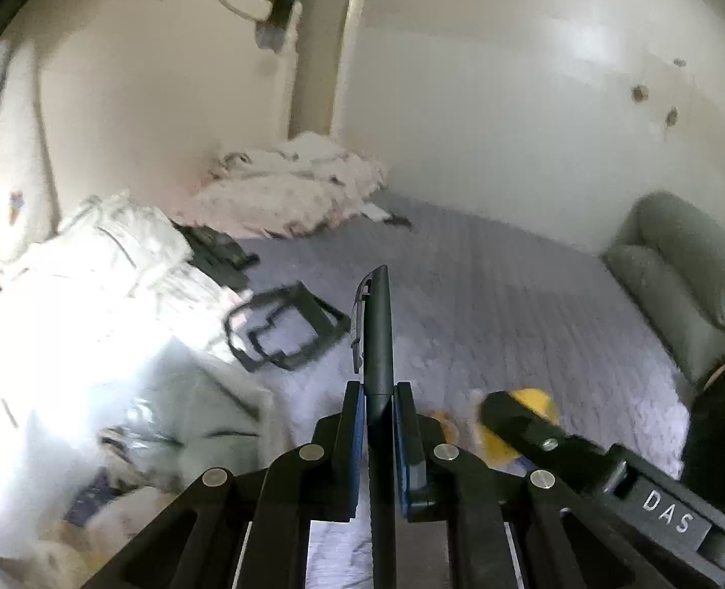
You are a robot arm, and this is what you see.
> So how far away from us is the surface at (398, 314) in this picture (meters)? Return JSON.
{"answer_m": 0.509}
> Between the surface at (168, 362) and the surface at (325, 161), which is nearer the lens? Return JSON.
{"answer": "surface at (168, 362)"}
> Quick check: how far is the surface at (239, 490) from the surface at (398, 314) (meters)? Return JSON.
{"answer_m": 0.456}
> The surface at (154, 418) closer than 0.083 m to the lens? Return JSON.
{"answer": false}
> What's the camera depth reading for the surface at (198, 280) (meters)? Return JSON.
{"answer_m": 0.429}
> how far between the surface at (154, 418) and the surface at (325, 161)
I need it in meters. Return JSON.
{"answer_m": 0.835}
